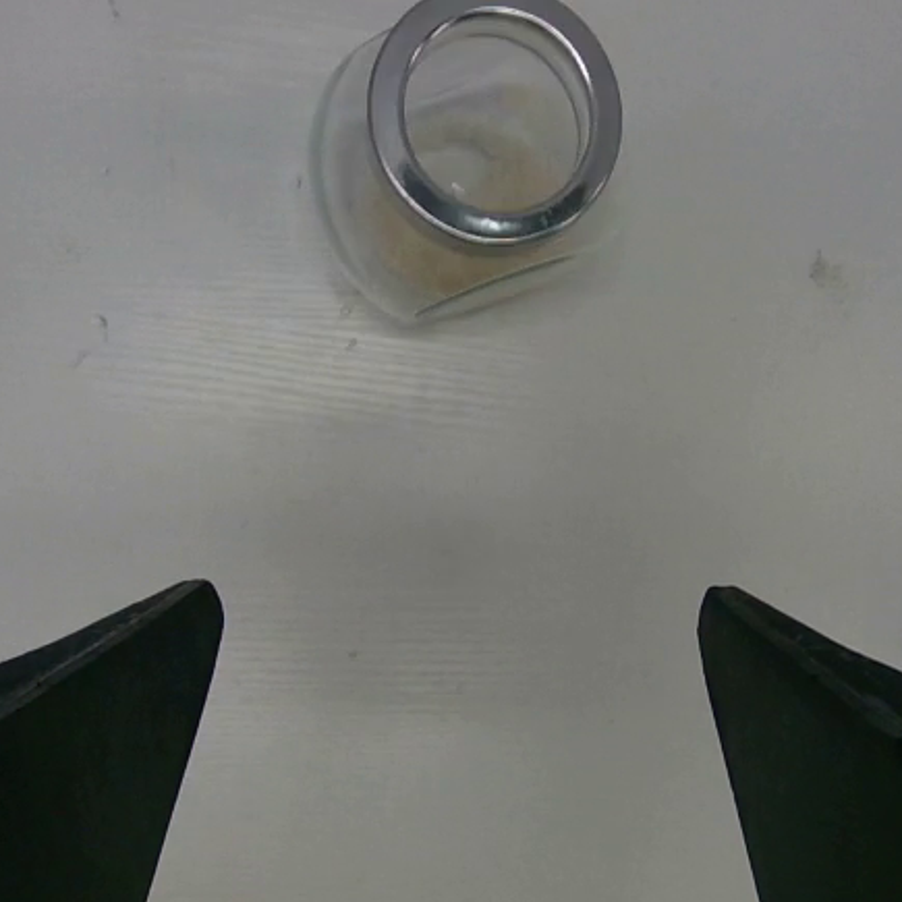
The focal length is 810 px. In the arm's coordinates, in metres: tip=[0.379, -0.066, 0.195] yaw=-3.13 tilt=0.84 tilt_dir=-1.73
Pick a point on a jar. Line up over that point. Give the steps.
Jar: pixel (477, 164)
Spot straight below the gripper: (392, 525)
Offset right in the image ≈ 0.033 m
Offset up in the image ≈ 0.141 m
Image right, in the arm's axes = (cos(yaw), sin(yaw)) = (cos(-3.13), sin(-3.13)) = (-1.000, -0.012)
Image up, in the arm's axes = (-sin(yaw), cos(yaw)) = (0.012, -1.000)
Move = offset right × image right + offset up × image up = 0.033 × (-1.000, -0.012) + 0.141 × (0.012, -1.000) = (-0.031, -0.141) m
Goal = tip + move = (0.379, -0.066) + (-0.031, -0.141) = (0.348, -0.207) m
Distance to move = √((-0.031)² + (-0.141)²) = 0.144 m
Lined up before the move (within 0.02 m)? 0.144 ≥ 0.02, so no
